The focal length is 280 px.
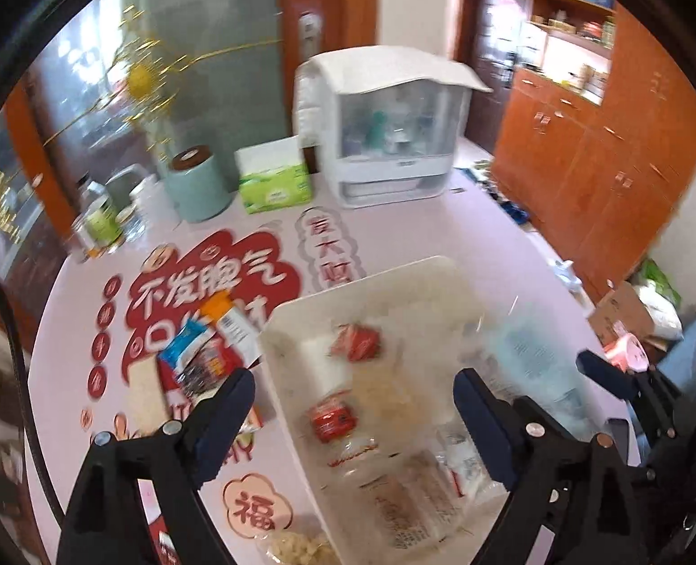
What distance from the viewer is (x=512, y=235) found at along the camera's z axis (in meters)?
0.478

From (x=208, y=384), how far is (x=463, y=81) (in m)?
0.573

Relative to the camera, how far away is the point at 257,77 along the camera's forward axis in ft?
1.358

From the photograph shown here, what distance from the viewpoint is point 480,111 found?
86.09 inches

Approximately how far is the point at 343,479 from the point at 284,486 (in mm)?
64

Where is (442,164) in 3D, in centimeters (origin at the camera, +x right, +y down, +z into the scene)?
(17.1, -21.9, 45.5)

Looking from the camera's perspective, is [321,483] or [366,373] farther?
[366,373]

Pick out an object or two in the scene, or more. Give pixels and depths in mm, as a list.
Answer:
- mint canister (198, 186): 436 mm
- white tray (371, 280): 299 mm
- red-capped jar (332, 417): 251 mm
- green tissue box (274, 182): 469 mm
- white cabinet-like appliance (389, 137): 410 mm

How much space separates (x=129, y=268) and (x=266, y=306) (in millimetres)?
330

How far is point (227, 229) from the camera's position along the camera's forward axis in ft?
1.561

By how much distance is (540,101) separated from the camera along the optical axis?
115.9cm

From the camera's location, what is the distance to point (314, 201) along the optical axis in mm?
519

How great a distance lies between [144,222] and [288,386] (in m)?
0.492

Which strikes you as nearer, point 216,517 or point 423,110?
point 216,517

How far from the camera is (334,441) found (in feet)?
0.833

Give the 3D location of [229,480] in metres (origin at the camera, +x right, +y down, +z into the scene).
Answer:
(-0.133, 0.217, 0.227)

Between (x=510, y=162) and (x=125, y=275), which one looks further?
(x=510, y=162)

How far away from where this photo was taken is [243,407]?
3.68 inches
